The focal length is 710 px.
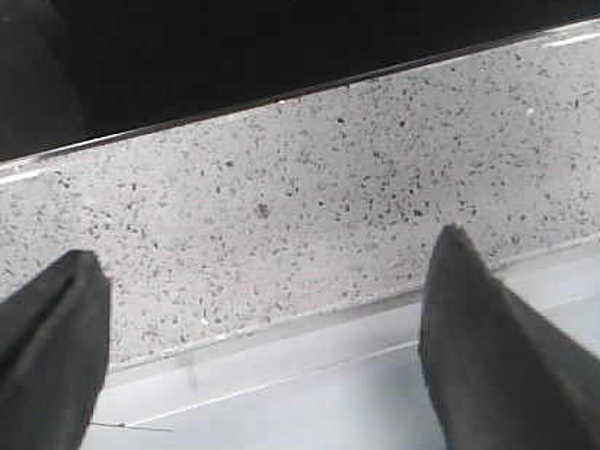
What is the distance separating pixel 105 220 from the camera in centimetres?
27.2

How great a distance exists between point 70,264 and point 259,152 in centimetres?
17.6

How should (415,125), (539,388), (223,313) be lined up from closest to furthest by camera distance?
(539,388) → (223,313) → (415,125)

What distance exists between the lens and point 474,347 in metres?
0.105

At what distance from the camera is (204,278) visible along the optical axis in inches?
10.46

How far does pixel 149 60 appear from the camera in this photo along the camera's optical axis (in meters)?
0.287

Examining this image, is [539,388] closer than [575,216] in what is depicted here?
Yes

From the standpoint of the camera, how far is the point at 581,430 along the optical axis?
0.077 metres

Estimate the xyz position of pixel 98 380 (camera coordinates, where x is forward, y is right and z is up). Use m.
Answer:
(0.116, -0.032, -0.024)

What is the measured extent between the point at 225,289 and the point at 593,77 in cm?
16.9

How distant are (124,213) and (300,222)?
67 mm

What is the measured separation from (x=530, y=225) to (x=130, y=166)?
0.506 ft

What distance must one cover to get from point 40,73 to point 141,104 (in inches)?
1.78

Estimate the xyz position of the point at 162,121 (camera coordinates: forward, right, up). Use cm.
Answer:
(28.0, -5.5, 4.1)

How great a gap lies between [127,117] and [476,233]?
5.61 inches

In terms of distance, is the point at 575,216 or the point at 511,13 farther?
the point at 511,13

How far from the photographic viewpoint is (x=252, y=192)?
275mm

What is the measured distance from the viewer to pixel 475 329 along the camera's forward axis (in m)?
0.105

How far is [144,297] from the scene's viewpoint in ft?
0.865

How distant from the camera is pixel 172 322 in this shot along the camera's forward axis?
0.261m

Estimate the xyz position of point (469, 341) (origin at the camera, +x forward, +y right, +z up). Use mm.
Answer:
(107, 25, -17)

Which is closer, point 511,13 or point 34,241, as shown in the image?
point 34,241

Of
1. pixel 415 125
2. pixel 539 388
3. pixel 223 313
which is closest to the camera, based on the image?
pixel 539 388
